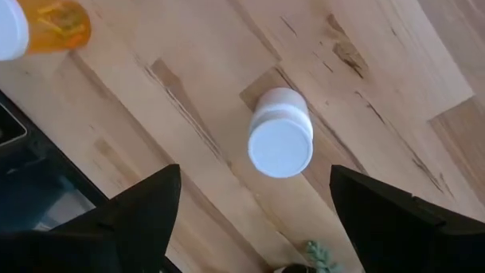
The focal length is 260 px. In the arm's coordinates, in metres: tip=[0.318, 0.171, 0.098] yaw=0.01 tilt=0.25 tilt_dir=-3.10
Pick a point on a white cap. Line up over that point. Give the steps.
White cap: pixel (280, 142)
Going straight down, the gripper lands at: (270, 140)
Gap right in the picture ~ 0.005 m
Gap up in the picture ~ -0.001 m
Picture right, in the arm's axes = (cos(yaw), sin(yaw)) = (cos(0.01), sin(0.01)) = (1.000, 0.010)
Picture up, in the arm's axes = (-sin(yaw), cos(yaw)) = (-0.010, 1.000)
Move = gap right * picture right + gap up * picture up = 0.005 * (1.000, 0.010) + (-0.001) * (-0.010, 1.000) = (0.005, -0.001) m
Target = tip + move = (0.318, 0.171) + (0.005, -0.001) = (0.323, 0.170) m
Distance to move = sqrt(0.005**2 + (-0.001)**2) = 0.005 m
Lined up before moving (within 0.02 m)? 0.005 < 0.02, so yes
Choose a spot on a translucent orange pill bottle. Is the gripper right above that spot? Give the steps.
Translucent orange pill bottle: pixel (29, 22)
Going straight down, the gripper lands at: (270, 140)
Gap right in the picture ~ -0.151 m
Gap up in the picture ~ 0.060 m
Picture right, in the arm's axes = (cos(yaw), sin(yaw)) = (cos(0.01), sin(0.01)) = (1.000, 0.010)
Picture up, in the arm's axes = (-sin(yaw), cos(yaw)) = (-0.010, 1.000)
Move = gap right * picture right + gap up * picture up = -0.151 * (1.000, 0.010) + 0.060 * (-0.010, 1.000) = (-0.152, 0.058) m
Target = tip + move = (0.318, 0.171) + (-0.152, 0.058) = (0.166, 0.229) m
Distance to move = sqrt((-0.152)**2 + 0.058**2) = 0.163 m
Lined up (within 0.02 m)? 0.163 >= 0.02, so no
